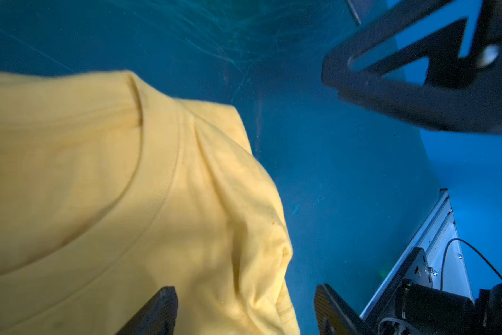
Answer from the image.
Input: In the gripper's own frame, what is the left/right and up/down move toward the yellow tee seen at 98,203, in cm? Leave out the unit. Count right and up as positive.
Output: -7.9, 3.0
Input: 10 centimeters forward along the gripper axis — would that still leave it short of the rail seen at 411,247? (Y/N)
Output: Y.
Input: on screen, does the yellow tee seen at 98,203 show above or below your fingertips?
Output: Above.
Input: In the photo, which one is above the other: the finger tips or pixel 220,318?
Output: The finger tips.
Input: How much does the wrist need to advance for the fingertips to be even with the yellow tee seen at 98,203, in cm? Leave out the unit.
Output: 1.8
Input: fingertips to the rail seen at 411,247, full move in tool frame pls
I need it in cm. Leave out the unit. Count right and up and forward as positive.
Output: 25.7, -14.3, 15.0
